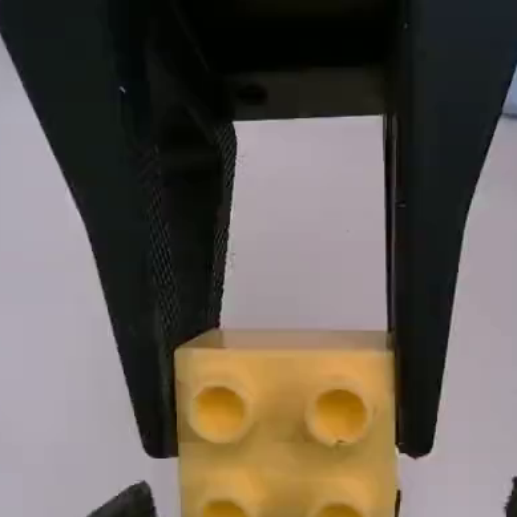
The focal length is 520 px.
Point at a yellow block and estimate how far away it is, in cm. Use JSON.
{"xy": [289, 453], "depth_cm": 7.1}
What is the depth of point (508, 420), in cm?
29.1
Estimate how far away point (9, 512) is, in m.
0.25
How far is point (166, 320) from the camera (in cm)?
7.3
